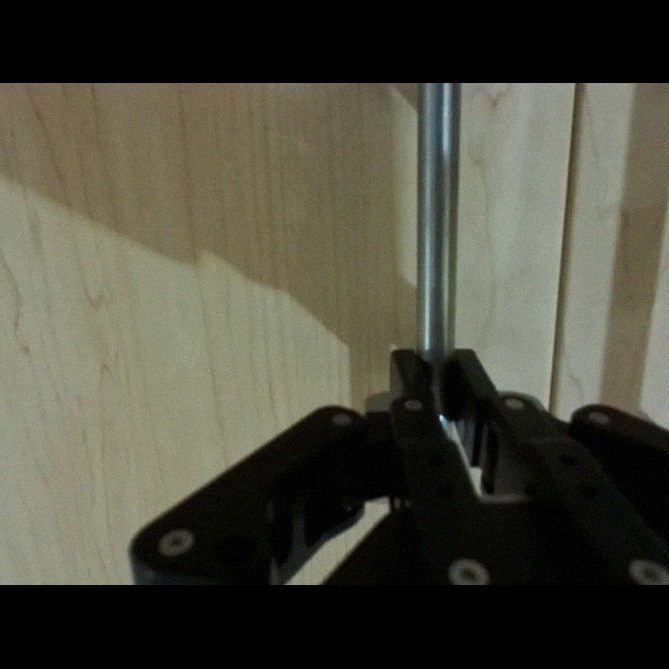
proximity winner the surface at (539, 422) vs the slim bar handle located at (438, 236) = The surface at (539, 422).
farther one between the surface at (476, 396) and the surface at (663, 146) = The surface at (663, 146).
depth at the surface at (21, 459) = 0.22 m.
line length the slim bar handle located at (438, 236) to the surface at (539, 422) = 0.06 m.
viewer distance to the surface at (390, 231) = 0.18 m.
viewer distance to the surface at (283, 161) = 0.18 m.
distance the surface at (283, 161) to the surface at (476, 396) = 0.10 m.
